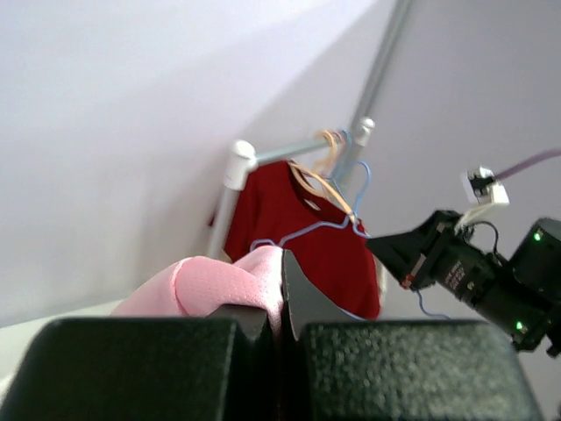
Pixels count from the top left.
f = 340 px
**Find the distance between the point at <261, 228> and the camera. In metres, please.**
0.823

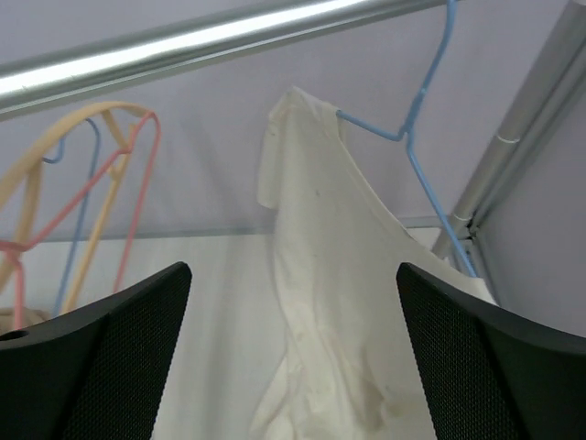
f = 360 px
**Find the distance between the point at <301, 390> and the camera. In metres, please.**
0.569

